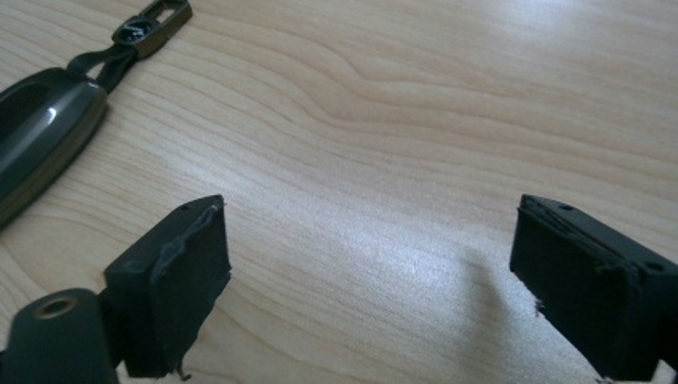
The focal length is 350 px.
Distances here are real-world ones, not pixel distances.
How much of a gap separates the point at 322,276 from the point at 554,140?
0.337 ft

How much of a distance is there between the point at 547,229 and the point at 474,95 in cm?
8.7

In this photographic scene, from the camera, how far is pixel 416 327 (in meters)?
0.108

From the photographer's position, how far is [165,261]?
0.063 m

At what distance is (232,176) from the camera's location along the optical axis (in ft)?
0.448

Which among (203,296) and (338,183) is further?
(338,183)

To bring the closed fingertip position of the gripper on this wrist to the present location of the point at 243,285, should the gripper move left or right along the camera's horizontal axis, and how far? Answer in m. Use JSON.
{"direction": "left", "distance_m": 0.041}

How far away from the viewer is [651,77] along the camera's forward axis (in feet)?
0.474

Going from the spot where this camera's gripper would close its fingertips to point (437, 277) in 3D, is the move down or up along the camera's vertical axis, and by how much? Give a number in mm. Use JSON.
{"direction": "down", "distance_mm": 22}

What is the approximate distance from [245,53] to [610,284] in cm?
16.4

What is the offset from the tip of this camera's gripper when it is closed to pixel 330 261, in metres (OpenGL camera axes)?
(-0.012, -0.017, -0.006)

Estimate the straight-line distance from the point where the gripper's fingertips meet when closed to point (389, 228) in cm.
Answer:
1.5

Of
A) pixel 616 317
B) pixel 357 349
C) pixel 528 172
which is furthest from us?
pixel 528 172

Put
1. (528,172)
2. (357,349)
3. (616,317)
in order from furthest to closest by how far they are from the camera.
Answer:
(528,172) → (357,349) → (616,317)

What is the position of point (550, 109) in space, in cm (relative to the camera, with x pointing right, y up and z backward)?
(8.6, 3.3, -14.0)

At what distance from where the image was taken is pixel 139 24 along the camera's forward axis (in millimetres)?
168

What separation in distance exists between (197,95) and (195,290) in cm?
11.1

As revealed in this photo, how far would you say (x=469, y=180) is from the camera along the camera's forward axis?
12.9 cm

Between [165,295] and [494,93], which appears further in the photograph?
[494,93]

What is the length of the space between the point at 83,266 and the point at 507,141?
0.164 meters

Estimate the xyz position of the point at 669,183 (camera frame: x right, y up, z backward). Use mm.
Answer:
(118, 3, -123)

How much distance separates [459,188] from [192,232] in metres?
0.094

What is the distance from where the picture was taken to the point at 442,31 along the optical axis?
0.165 meters

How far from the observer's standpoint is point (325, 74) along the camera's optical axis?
158 mm

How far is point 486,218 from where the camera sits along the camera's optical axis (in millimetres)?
122

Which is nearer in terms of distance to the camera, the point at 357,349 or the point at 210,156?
the point at 357,349

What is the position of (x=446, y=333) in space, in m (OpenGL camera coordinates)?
(0.033, -0.044, -0.106)
